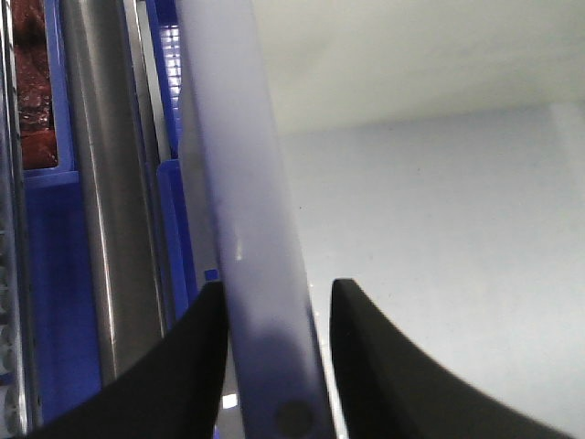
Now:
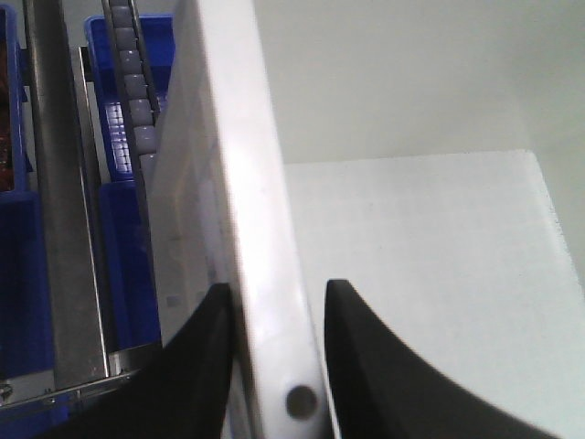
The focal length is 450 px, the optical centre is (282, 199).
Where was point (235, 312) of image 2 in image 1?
on the gripper
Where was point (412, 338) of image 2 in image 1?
[531, 310]
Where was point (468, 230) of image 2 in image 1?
out of view
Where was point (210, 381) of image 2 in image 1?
on the gripper
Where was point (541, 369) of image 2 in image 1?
out of view
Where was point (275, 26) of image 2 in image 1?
out of view
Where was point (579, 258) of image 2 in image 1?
out of view
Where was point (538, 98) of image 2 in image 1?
out of view
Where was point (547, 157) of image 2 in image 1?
out of view
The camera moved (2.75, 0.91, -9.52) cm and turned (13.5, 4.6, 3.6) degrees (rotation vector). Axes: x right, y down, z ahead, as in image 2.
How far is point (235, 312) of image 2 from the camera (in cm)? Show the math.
In image 1: it moves with the camera, so can't triangulate
Depth by eye: about 10.4 cm
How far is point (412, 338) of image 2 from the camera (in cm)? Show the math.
In image 1: (531, 310)
Lens distortion: small
With the camera's turn undone = (531, 310) rotated by (-13.5, -4.6, -3.6) degrees = (514, 408)
Parallax in x = 514 - 412 = 102 px
Pixels from centre = 514 - 282 = 232 px
Depth = (focal length * move right - pixels from centre * move ahead) / parallax = (450 * 2.75 - 232 * (-9.52)) / 102 = (1237.5 - (-2208.64)) / 102 = 3446.14 / 102 = 33.8 cm
